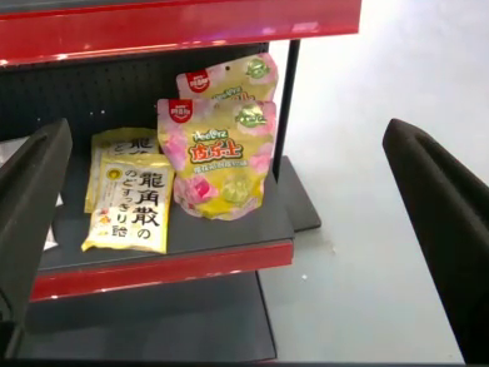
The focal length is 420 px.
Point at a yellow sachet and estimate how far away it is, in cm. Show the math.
Pixel: (129, 193)
Opposite edges: (99, 199), (169, 207)
Apparent span = sqrt((169 - 99)**2 + (207 - 199)**2) = 70 px
Physical span ~ 11.7 cm
Depth = focal length * physical span / apparent span = 420 * 11.7 / 70 = 70.2 cm
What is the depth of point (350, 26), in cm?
36.6
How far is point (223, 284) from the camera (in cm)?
104.9
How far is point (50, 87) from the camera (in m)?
0.751
